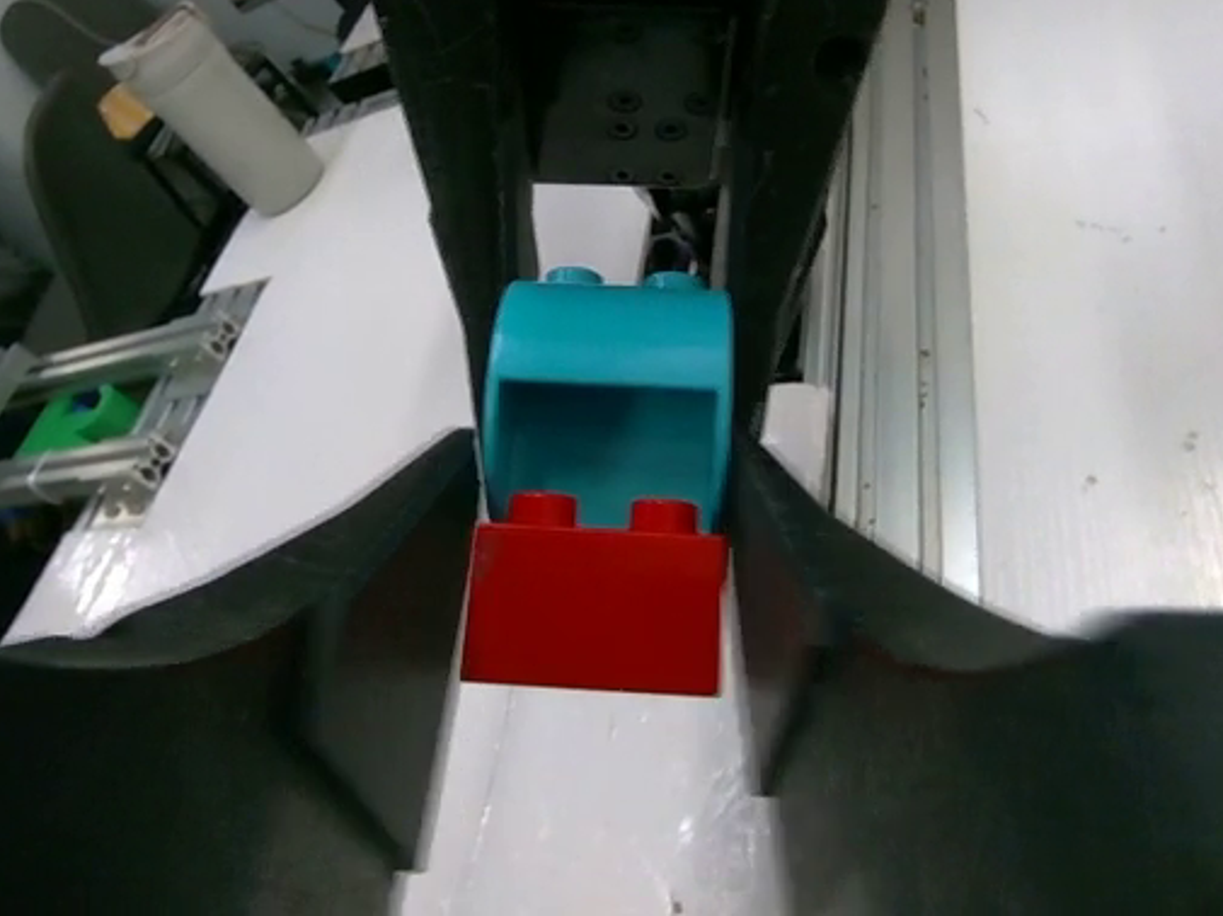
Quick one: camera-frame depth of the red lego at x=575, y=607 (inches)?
The z-distance from the camera to the red lego at x=575, y=607 is 5.0 inches.
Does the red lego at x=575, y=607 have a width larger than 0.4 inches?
Yes
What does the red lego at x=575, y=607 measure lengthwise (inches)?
Along its longest axis, the red lego at x=575, y=607 measures 1.3 inches.
